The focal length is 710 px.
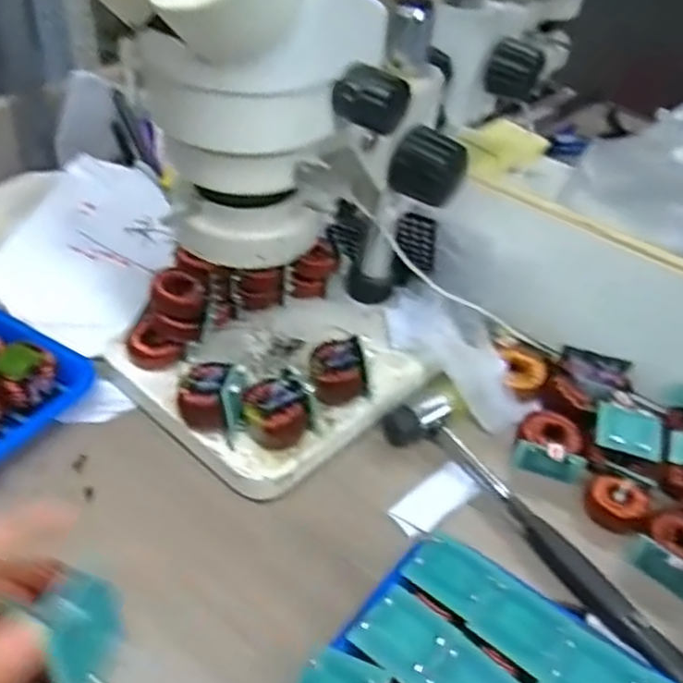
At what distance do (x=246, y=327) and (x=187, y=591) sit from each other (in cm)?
24.1

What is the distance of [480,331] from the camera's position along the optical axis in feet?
2.00

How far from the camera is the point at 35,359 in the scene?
0.53 meters

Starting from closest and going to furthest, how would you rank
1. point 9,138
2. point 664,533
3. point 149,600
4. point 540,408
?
point 149,600 < point 664,533 < point 540,408 < point 9,138

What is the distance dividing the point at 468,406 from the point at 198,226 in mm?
272

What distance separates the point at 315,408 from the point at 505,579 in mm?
186

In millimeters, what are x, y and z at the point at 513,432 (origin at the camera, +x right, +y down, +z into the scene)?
(140, 75, 571)

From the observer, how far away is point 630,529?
0.50 meters

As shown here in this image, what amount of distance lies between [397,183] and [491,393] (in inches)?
7.39

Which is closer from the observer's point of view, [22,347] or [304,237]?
[304,237]

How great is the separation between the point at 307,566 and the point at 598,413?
0.26 meters

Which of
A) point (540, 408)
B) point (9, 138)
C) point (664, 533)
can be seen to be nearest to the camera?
point (664, 533)

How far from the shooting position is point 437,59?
64.8 centimetres

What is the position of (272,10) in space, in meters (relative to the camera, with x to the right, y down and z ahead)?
(-0.033, -0.157, 0.343)

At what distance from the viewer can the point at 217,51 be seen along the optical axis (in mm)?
352

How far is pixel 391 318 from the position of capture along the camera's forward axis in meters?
0.64

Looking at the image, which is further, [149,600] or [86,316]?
[86,316]

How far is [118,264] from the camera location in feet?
2.09

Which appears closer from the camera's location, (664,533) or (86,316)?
(664,533)

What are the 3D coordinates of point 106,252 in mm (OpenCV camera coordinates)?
(-211, -79, 638)

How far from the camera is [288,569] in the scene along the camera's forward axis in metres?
0.46

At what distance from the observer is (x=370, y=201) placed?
559 millimetres

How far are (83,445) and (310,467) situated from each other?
17.3 cm
